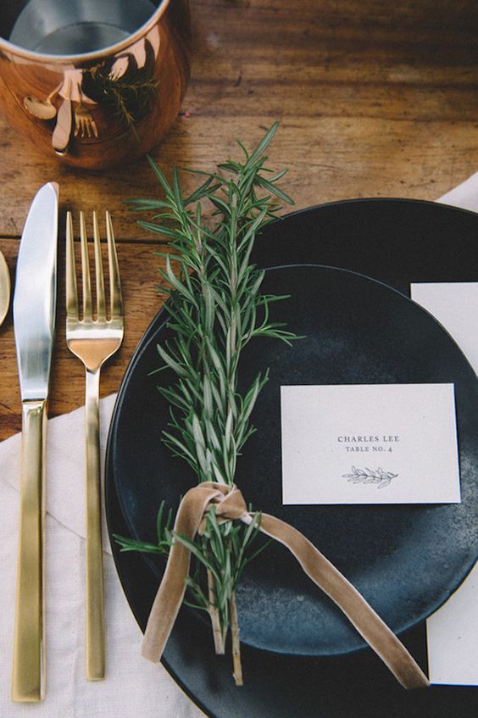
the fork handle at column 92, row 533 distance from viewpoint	42cm.
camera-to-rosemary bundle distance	40cm.
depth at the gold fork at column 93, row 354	45cm.
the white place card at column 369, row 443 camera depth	43cm.
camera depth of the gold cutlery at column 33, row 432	43cm.
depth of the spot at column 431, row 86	48cm.
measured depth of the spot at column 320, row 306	44cm.
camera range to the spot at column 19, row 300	45cm.
